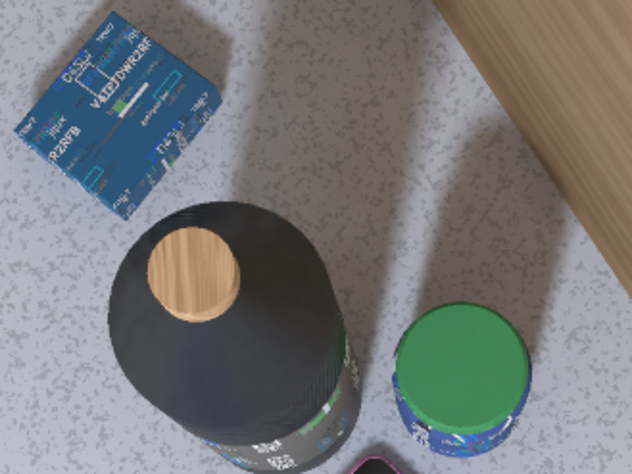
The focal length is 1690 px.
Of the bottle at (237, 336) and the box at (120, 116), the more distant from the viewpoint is the box.
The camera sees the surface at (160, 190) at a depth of 90.6 centimetres.
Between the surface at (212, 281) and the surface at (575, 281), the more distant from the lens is the surface at (575, 281).
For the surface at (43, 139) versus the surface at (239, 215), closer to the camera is the surface at (239, 215).
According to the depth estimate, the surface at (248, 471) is 86.1 centimetres from the camera.
